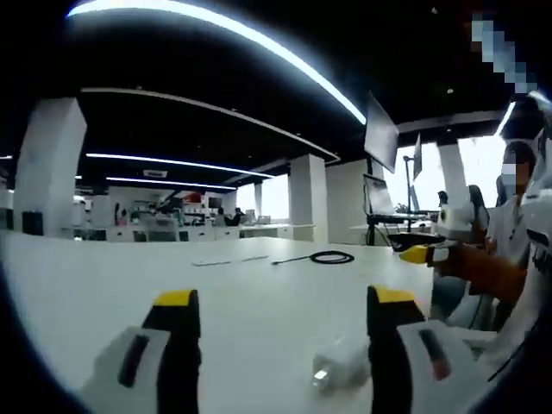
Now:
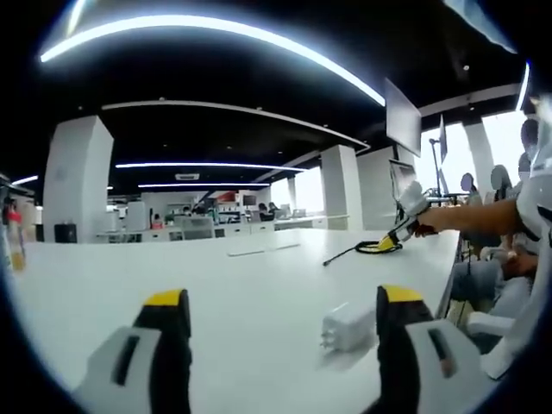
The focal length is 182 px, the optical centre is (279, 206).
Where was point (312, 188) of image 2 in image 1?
[279, 195]
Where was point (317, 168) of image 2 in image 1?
[285, 176]
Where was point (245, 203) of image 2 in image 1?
[210, 206]
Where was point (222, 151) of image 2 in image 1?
[193, 150]
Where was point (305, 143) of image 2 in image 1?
[276, 150]
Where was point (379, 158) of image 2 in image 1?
[348, 171]
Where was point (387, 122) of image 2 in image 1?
[366, 136]
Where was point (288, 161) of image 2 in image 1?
[257, 166]
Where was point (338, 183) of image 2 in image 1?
[305, 192]
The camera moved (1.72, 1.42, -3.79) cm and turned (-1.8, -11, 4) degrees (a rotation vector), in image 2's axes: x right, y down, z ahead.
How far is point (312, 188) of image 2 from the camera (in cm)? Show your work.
Same point in image 1: (279, 195)
Lens distortion: small
Without the rotation = (279, 195) rotated by (1.8, 11, -4) degrees = (313, 188)
Shift in x = 313 - 312 = 1 px, too small to triangulate
Depth ≈ 641.2 cm
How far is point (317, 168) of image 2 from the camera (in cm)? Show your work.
Same point in image 1: (285, 176)
Lens distortion: small
Without the rotation = (285, 176) rotated by (1.8, 11, -4) degrees = (318, 168)
Shift in x = 318 - 317 = 1 px, too small to triangulate
Depth ≈ 628.7 cm
